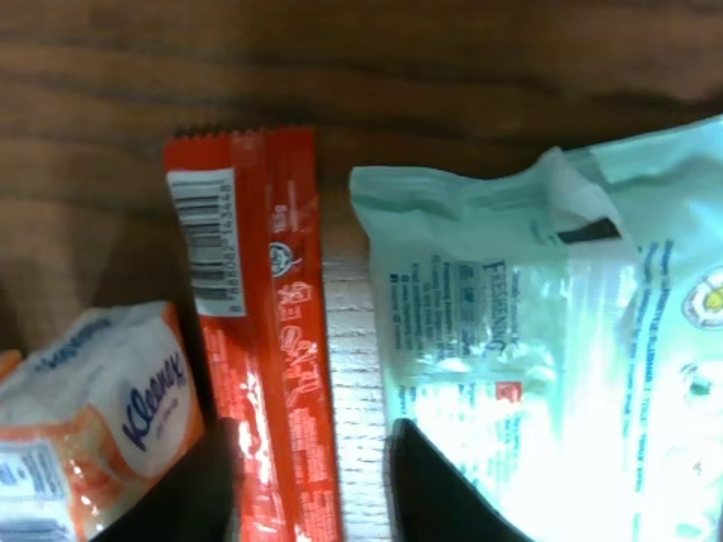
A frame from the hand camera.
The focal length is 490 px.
Query: Which side of the pale green packet at (687, 178) is the midpoint between the pale green packet at (687, 178) and the red package, left or right?
Result: Left.
Query: If a crop box centered on the pale green packet at (687, 178) were slid until it was centered on the red package, would it slide left or right?
Result: Left.
